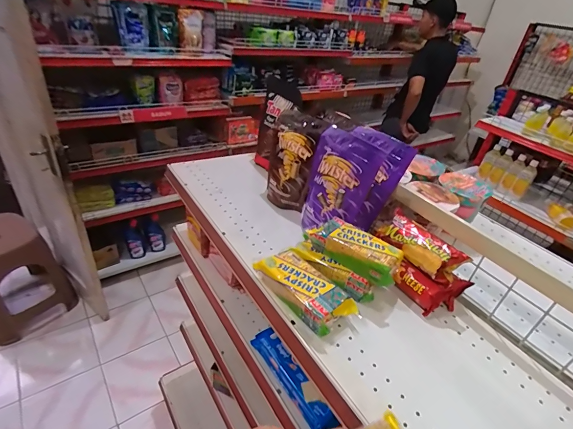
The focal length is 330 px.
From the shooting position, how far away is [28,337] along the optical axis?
1.449 metres

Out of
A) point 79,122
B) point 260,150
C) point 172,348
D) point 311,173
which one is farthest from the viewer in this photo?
point 172,348

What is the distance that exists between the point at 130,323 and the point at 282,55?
160.1 cm

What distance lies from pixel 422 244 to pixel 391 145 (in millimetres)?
219

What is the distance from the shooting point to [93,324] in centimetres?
159.0

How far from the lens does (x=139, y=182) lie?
1728 millimetres

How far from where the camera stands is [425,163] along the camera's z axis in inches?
31.37

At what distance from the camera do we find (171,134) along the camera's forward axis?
173.2 cm

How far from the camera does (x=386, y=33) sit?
2.489 metres

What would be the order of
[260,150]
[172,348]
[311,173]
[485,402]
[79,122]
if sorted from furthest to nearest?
[172,348] > [79,122] > [260,150] > [311,173] > [485,402]

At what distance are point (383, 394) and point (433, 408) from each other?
2.56 inches

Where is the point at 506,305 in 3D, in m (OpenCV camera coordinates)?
(0.390, 0.162, 0.590)

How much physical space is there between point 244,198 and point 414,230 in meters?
0.567

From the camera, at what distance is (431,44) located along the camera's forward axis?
201.3 centimetres

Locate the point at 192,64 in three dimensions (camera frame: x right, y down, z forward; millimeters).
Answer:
(-450, -723, 1610)

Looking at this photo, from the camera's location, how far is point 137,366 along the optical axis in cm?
147.4

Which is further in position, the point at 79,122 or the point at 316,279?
the point at 79,122

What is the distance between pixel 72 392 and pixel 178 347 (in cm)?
42.9

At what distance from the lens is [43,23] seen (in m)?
1.269

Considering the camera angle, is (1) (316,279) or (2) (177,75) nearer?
(1) (316,279)

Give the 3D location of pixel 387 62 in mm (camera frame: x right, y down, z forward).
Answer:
(776, -1164, 2559)

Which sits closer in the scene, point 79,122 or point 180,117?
point 79,122

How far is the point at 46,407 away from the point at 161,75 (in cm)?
146.5
